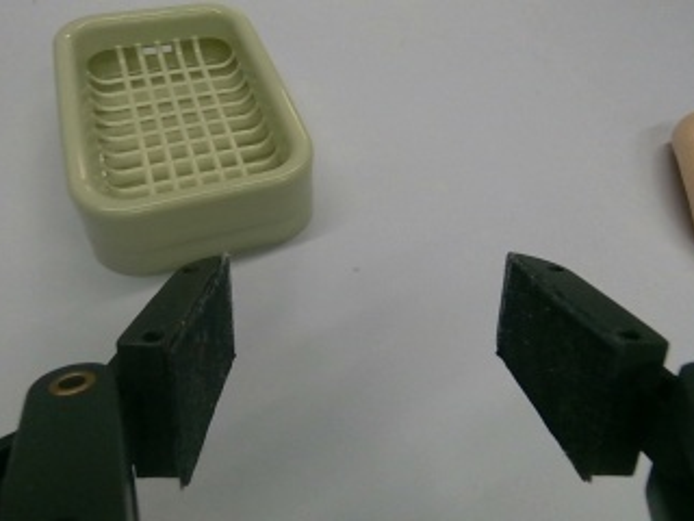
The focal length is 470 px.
**Question:** Compared to pixel (174, 411), how much farther from the lens is pixel (645, 153)? Give it in mm. A rough figure will do. Answer in JSON.
**Answer:** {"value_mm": 176}

**Question:** Farther one, the dish at (185, 131) or pixel (111, 213)? Answer in JSON.
**Answer:** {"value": "dish at (185, 131)"}

**Question:** For this image, determine the depth of pixel (452, 77). Give it in mm. A rough figure will do. Answer in JSON.
**Answer:** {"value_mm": 263}

**Question:** Determine whether pixel (35, 302) is positioned at a distance of less than 69 millimetres from the camera. Answer in JSON.
**Answer:** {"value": false}

**Question:** At what distance from the camera does pixel (643, 53) appear? Give it in mm. A rough figure will do. Answer in JSON.
**Answer:** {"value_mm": 302}

**Question:** Give the depth of pixel (348, 57) relative to the camera. Give it in mm. A rough figure will do. Answer in JSON.
**Answer:** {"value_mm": 263}

